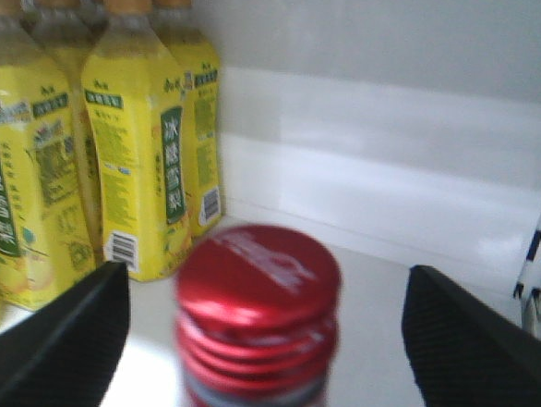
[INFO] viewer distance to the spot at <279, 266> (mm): 92
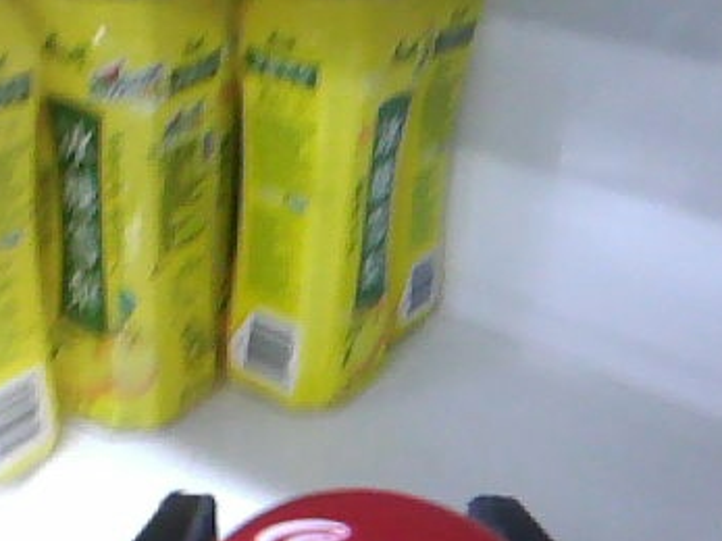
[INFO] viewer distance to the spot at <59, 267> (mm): 374
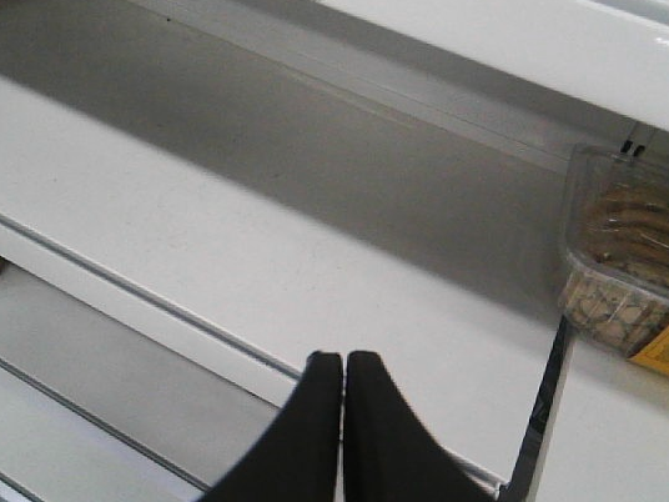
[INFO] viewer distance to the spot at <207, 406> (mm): 748
